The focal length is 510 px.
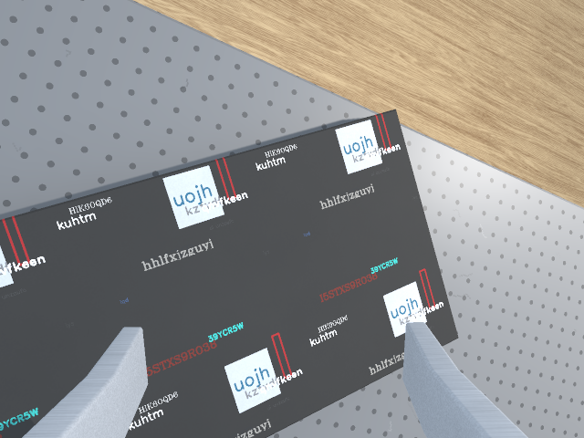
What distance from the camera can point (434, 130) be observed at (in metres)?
1.14

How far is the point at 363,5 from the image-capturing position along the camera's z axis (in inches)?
42.16

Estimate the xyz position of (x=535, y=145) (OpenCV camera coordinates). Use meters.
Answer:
(0.602, -0.182, 1.253)

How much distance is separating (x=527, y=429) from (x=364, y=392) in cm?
12.3

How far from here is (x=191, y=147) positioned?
238 mm

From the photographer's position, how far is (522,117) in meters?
1.24

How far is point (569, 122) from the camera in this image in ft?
4.27

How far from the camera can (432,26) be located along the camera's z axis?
1.14 metres

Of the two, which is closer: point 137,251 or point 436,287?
point 137,251

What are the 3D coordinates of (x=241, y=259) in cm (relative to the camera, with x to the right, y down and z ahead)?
(-2.3, 1.8, 22.5)

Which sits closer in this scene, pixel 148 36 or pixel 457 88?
pixel 148 36

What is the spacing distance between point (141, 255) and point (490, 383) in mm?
222

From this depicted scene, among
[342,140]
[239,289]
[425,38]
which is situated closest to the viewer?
[239,289]

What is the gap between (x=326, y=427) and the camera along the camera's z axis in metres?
0.26

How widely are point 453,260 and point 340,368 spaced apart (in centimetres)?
10.0

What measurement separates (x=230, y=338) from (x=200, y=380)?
0.069 feet

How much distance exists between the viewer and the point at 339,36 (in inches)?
41.24
